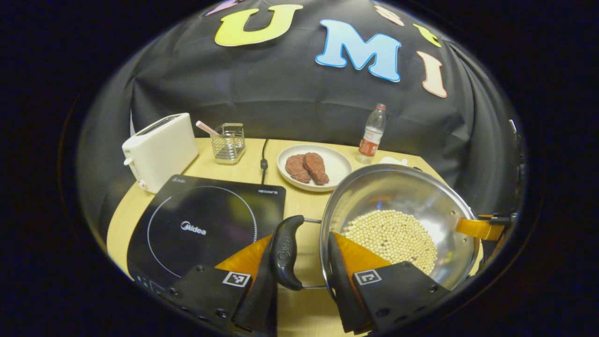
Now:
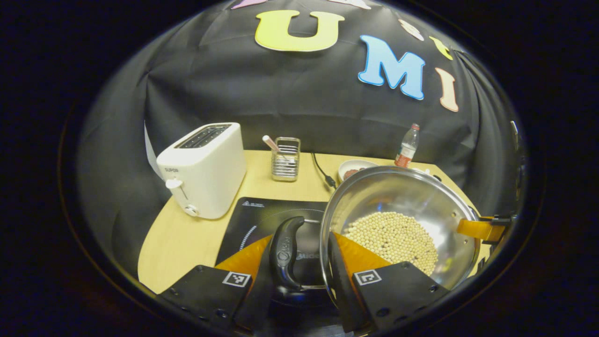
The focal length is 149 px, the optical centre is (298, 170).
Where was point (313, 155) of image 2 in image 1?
[266, 141]
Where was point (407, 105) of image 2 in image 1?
[378, 87]
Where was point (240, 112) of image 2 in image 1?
[200, 103]
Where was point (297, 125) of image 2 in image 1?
[251, 112]
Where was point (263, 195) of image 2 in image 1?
[201, 176]
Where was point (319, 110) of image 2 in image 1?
[272, 96]
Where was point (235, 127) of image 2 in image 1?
[183, 116]
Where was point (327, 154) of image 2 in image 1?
[281, 140]
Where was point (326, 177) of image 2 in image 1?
[262, 160]
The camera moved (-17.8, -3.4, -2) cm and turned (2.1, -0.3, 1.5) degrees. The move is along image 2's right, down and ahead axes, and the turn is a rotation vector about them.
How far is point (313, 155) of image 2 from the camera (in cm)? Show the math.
Match in image 1: (266, 141)
Lens distortion: small
Without the rotation = (266, 141) rotated by (-2.1, 0.3, -1.5) degrees = (266, 147)
Parallax in x = 266 - 313 = -47 px
Pixels from centre = 266 - 298 = -32 px
Depth = (focal length * move right - pixels from centre * move ahead) / parallax = (149 * (-17.8) - (-32) * (-2)) / (-47) = (-2652.2 - 64) / (-47) = -2716.2 / (-47) = 57.8 cm
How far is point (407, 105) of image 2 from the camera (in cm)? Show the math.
Match in image 1: (378, 87)
Lens distortion: too large to triangulate
Estimated depth ≈ 47.8 cm
